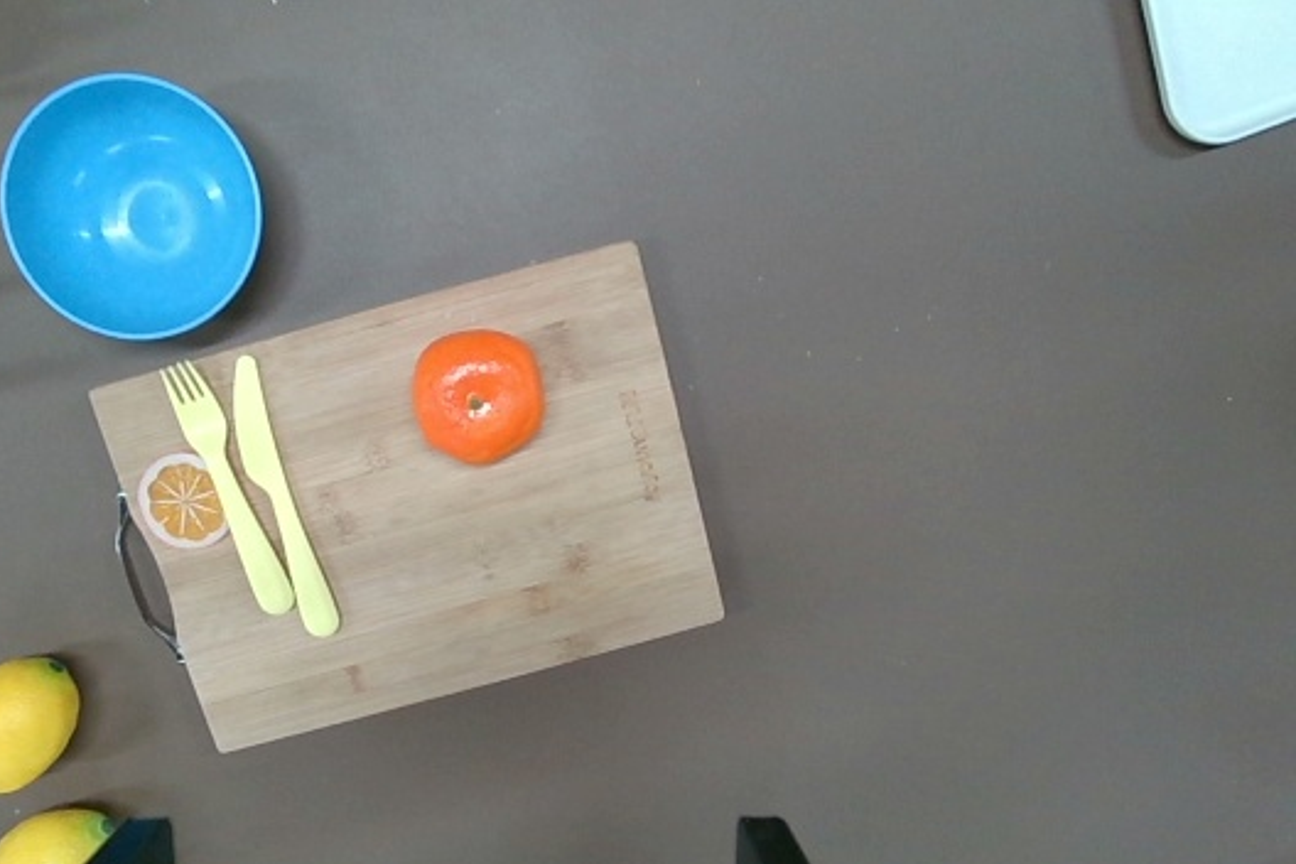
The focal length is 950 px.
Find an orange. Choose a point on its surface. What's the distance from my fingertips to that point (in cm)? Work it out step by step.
Where the fingertips would meet: pixel (458, 839), depth ~ 16.4 cm
Orange: pixel (474, 376), depth ~ 49.9 cm
Ahead = object depth - fingertip depth = 49.9 - 16.4 = 33.5 cm
Right of the fingertips ~ -1.2 cm
Down from the fingertips ~ -11.6 cm
Distance = sqrt(ahead**2 + right**2 + down**2) = sqrt(33.5**2 + (-1.2)**2 + (-11.6)**2) = 35.5 cm
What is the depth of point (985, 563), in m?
0.600
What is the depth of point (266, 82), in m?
0.531
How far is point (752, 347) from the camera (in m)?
0.569
